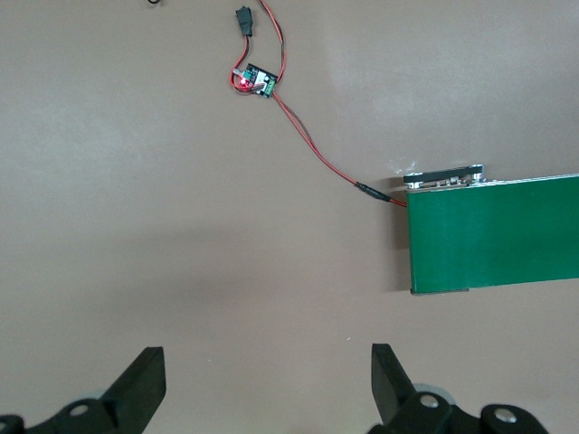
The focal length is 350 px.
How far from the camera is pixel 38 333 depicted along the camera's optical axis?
627 millimetres

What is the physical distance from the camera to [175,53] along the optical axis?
532 mm

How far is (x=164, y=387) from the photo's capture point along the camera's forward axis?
15.4 centimetres

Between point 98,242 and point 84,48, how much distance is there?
0.308 meters

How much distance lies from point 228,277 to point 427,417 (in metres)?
0.520

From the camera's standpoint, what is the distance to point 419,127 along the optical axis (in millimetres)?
539

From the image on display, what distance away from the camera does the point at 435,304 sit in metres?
0.590

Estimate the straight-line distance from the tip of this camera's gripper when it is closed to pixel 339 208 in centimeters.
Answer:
42.0

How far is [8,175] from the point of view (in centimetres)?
57.5

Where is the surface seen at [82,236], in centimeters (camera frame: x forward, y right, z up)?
(59.1, -35.6, -2.6)

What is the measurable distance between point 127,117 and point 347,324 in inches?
19.54

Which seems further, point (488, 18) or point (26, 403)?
point (26, 403)

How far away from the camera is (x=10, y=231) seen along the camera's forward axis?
59.3 cm

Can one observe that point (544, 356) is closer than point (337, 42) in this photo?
No

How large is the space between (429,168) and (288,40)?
29.2cm

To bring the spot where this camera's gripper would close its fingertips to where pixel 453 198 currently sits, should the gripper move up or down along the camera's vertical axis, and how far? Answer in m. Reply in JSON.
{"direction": "up", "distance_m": 0.094}

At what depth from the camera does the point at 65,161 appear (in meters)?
0.568

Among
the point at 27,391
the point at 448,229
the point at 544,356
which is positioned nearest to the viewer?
the point at 448,229

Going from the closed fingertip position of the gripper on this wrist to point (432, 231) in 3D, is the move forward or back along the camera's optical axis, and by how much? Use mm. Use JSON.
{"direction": "forward", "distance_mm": 334}

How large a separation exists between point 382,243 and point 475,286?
14.9cm

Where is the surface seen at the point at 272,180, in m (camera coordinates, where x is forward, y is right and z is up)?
(0.562, -0.031, 0.065)

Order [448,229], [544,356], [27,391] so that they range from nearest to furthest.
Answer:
[448,229], [544,356], [27,391]

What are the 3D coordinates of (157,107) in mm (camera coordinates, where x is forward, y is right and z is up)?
(547, -211, 179)

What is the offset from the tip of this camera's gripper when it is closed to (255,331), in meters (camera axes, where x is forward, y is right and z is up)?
(0.447, -0.054, -0.131)

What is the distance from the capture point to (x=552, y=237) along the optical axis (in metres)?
0.490

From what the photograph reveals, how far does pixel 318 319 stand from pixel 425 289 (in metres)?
0.188

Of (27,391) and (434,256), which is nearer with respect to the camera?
(434,256)
